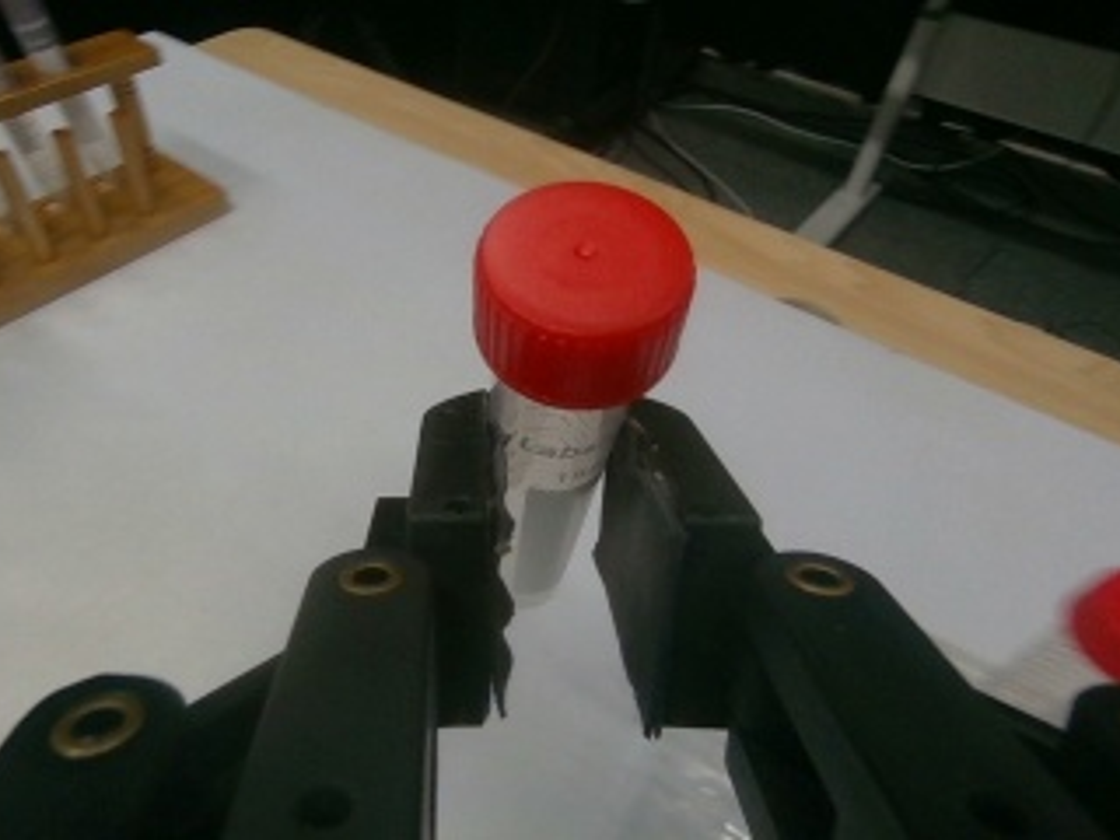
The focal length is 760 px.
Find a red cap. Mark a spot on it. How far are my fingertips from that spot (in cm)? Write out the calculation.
Where the fingertips would meet: at (535, 478), depth ≈ 11.2 cm
Red cap: at (586, 271), depth ≈ 7.3 cm
Ahead = object depth - fingertip depth = 7.3 - 11.2 = -3.9 cm
Right of the fingertips ≈ 0.2 cm
Down from the fingertips ≈ -2.3 cm
Distance = √(ahead² + right² + down²) = √((-3.9)² + 0.2² + (-2.3)²) = 4.5 cm
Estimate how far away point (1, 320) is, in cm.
36.6
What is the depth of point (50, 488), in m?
0.30
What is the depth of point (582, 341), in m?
0.07
